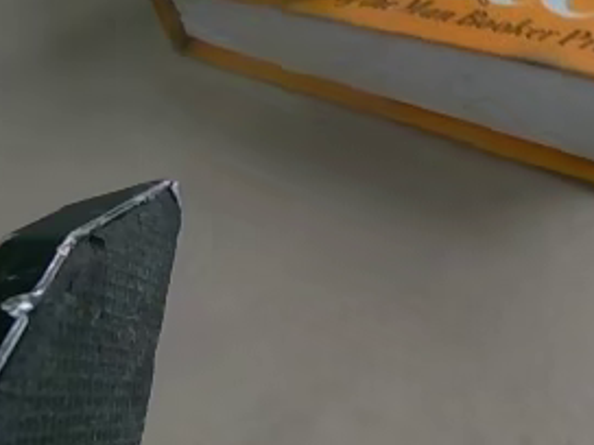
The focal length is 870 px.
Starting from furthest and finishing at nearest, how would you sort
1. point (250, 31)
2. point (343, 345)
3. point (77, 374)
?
point (250, 31)
point (343, 345)
point (77, 374)

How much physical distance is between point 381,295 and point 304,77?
7.7 centimetres

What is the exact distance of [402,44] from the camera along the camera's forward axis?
198 millimetres

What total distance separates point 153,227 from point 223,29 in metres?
0.158

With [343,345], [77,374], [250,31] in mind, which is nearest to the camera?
[77,374]

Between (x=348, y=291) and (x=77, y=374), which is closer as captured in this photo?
(x=77, y=374)

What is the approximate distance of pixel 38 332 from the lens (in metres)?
0.072

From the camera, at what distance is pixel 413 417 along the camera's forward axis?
0.161m

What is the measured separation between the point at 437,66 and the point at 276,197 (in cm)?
5.0

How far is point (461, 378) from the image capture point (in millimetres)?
164

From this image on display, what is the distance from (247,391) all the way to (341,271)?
3.3 centimetres

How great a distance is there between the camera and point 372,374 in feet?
0.555

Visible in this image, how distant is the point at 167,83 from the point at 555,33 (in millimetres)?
119

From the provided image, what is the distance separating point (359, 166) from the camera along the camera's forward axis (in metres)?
0.211

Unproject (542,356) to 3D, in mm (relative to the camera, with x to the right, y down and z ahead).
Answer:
(46, 25, 162)

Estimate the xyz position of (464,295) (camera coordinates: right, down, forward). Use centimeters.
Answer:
(3.4, 1.5, 17.5)

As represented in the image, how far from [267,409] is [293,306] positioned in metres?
0.024

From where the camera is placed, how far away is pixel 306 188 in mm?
209

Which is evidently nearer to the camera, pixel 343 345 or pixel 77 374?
pixel 77 374

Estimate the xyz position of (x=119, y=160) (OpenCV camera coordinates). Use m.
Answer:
(-0.046, -0.017, 0.232)

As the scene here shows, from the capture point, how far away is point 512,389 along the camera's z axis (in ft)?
0.522

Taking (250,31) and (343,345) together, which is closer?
(343,345)

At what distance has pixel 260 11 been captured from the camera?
0.224 meters
